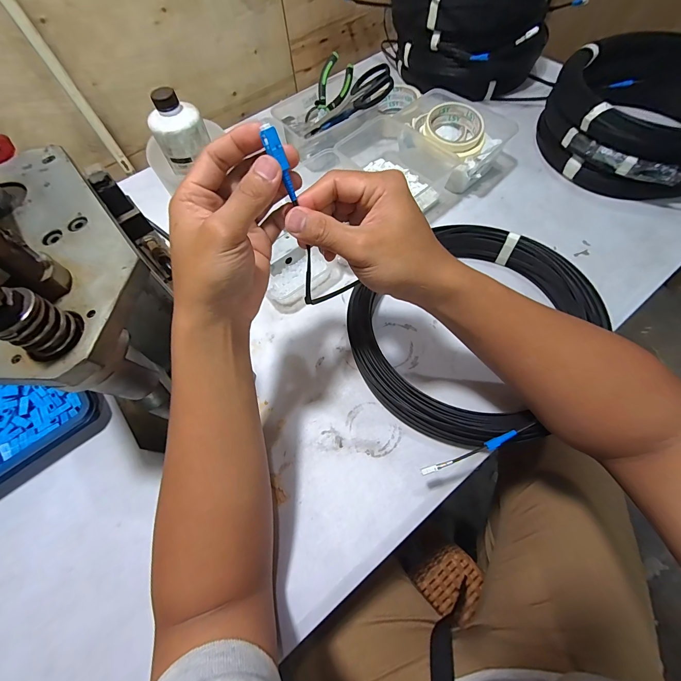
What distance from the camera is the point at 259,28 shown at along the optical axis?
2.212ft

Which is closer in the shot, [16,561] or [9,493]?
[16,561]

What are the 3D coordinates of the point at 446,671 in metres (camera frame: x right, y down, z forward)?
(0.117, 0.364, 0.352)

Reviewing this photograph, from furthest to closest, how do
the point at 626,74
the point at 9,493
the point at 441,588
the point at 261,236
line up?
the point at 626,74, the point at 441,588, the point at 9,493, the point at 261,236

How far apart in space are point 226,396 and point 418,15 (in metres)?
0.72

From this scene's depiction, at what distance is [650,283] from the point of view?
0.43 meters

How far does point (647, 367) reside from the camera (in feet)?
0.84

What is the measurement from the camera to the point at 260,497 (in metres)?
0.28

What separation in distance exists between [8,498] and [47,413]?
0.316 ft

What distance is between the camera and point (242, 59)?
0.69 meters

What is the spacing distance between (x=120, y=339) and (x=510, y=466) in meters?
0.58

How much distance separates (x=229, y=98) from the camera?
0.73 meters

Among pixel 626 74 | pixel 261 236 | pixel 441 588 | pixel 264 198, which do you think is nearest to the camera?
pixel 264 198

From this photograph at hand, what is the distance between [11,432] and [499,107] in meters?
0.94

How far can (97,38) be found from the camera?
0.54 m

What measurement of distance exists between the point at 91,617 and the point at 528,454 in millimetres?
576

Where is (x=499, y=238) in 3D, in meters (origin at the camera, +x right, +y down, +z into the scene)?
(0.218, -0.139, 0.437)

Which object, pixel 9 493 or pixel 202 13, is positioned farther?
pixel 202 13

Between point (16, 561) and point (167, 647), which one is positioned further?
point (16, 561)

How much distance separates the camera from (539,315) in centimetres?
26.0

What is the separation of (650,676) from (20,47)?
3.890ft

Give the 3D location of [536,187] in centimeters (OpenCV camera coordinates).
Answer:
(31.9, -24.8, 52.0)

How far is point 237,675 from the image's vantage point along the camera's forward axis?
19.5 centimetres
